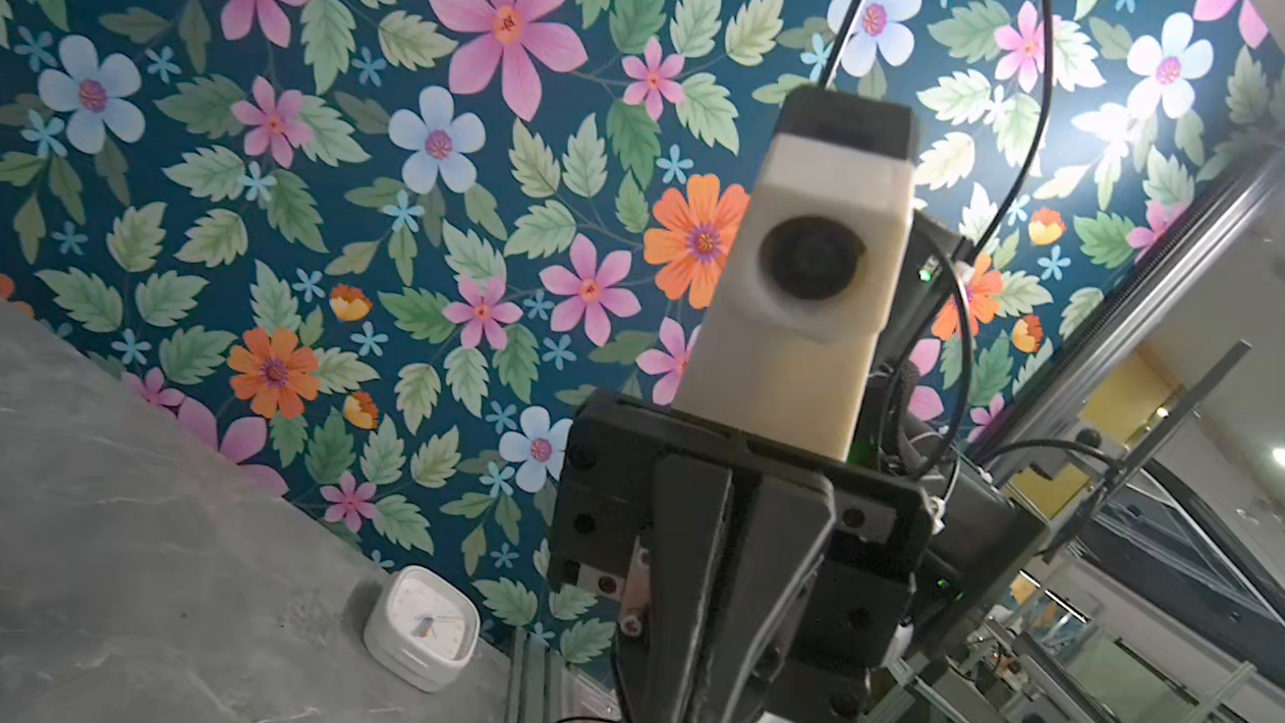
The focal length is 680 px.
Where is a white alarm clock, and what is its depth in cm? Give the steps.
Location: (421, 632)
Opposite edges: (380, 599), (469, 659)
Size in the image = √((469 − 380)² + (659 − 599)²) = 107 px
Physical size ≈ 9.3 cm
Depth = focal length × physical size / size in the image = 680 × 9.3 / 107 = 59.1 cm
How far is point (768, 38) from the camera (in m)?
0.64
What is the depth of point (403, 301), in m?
0.68
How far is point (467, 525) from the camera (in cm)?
74.9
